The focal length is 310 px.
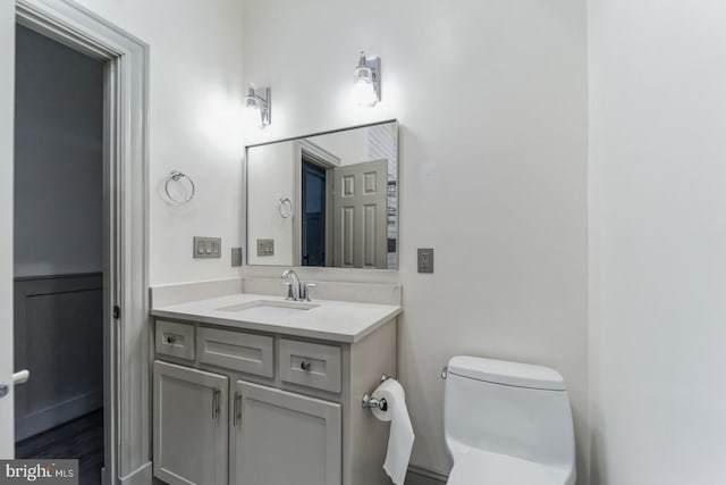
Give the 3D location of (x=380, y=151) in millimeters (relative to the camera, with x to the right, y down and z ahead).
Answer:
(90, -466, 1615)

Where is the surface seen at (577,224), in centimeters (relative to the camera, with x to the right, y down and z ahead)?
(87, -7, 128)

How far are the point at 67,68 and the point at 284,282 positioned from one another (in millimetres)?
2074

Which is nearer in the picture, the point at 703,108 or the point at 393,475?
the point at 703,108

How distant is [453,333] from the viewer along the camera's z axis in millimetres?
1469

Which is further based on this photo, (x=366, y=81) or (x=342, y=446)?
(x=366, y=81)

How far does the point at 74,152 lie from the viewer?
83.6 inches

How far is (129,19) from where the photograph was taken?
1397 millimetres

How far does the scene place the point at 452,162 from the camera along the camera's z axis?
4.86 ft

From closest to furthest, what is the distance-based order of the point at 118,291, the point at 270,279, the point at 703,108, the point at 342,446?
the point at 703,108 < the point at 342,446 < the point at 118,291 < the point at 270,279

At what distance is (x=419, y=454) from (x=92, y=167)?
9.05 feet

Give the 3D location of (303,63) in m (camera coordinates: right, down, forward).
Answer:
(-0.35, -1.04, 1.83)

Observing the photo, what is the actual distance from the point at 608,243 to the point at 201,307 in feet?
5.52

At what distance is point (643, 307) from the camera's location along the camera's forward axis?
73cm

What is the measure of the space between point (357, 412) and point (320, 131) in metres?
1.42

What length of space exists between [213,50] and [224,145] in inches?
21.2

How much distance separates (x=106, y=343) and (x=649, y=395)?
1.93m

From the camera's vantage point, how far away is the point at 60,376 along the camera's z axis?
2.01m

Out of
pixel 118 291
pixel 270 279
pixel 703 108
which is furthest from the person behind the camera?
pixel 270 279

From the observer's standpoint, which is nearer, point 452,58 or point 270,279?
point 452,58

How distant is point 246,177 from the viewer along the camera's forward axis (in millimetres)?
1992

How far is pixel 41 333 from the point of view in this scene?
6.31 ft

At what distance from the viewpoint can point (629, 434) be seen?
827 millimetres
